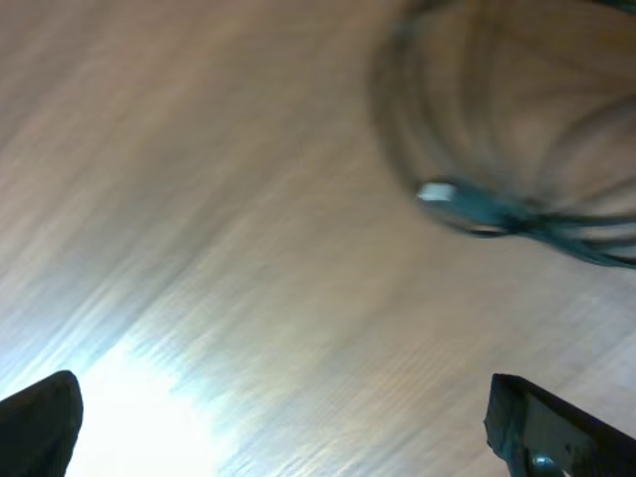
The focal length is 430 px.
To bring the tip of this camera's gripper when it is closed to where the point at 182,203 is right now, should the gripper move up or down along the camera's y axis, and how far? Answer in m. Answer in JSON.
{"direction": "up", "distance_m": 0.053}

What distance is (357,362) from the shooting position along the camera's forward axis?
0.722 ft

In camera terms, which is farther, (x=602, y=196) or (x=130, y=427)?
(x=130, y=427)

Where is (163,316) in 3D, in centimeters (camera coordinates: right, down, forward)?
(-8.3, 4.1, 22.5)

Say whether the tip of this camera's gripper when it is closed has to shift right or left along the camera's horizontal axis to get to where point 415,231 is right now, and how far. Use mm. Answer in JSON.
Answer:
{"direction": "right", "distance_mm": 53}

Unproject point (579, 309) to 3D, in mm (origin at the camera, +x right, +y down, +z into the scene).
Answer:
(123, 33, 209)

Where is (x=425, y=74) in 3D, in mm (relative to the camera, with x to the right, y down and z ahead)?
(50, -76, 203)

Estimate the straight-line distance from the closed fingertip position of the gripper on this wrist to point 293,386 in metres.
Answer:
0.136

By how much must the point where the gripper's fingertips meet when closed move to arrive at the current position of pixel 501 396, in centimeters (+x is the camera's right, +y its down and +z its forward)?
(4.6, 0.0, 0.1)

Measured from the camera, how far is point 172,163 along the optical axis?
0.706 feet

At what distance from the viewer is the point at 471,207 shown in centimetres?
20.8

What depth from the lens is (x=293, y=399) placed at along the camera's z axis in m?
0.225

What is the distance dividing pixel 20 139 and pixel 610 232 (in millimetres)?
298

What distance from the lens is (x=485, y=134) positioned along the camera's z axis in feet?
0.669

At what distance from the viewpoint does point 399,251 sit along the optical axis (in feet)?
0.697

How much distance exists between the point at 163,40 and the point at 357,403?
0.208m

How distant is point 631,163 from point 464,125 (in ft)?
0.247

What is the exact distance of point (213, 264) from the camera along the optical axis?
0.220 m

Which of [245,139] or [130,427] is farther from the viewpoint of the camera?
[130,427]

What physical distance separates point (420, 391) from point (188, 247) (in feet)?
0.456

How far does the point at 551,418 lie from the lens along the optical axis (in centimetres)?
7.8

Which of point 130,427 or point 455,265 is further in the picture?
point 130,427

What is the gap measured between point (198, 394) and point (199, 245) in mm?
81

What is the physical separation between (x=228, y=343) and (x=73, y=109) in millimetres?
147

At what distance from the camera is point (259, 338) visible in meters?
0.222
